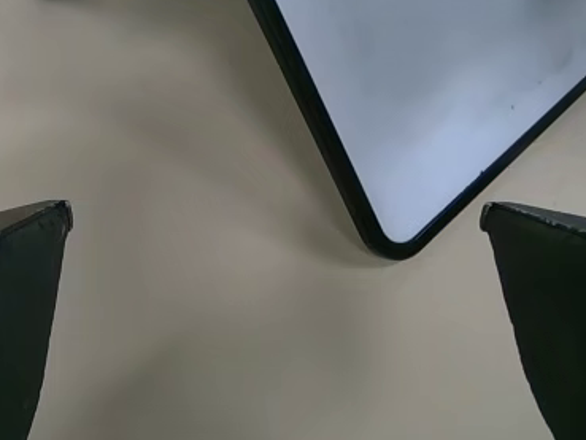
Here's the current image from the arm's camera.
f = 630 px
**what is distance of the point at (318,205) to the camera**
around 17.9 centimetres

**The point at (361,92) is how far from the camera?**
around 15.5 centimetres

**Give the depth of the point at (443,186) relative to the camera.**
around 17.3 centimetres

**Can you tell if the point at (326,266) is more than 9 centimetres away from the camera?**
yes

